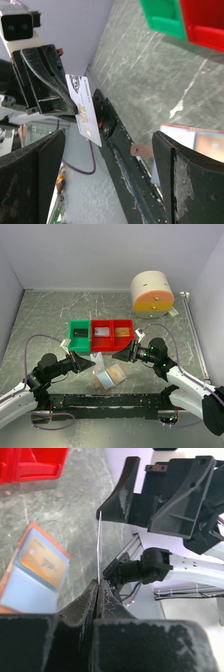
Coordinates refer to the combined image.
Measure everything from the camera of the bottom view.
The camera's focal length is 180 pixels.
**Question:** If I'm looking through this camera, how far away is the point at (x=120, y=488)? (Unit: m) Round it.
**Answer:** 0.26 m

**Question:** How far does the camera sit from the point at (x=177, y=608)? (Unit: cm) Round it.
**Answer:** 108 cm

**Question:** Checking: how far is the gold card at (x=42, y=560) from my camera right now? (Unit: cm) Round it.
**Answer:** 30 cm

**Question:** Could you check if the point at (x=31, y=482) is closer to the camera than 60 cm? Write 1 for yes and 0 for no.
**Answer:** 1

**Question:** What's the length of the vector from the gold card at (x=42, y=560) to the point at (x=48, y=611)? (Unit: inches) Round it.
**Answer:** 3 in

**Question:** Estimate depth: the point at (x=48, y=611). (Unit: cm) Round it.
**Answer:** 29 cm

